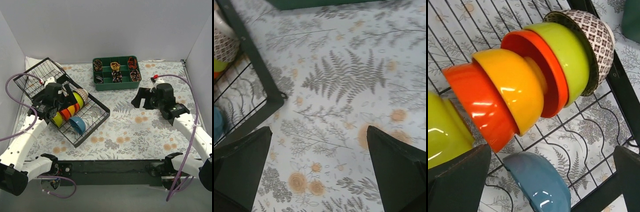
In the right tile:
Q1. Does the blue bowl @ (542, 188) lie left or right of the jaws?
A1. Left

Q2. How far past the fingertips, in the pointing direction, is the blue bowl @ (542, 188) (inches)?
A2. 0.5 inches

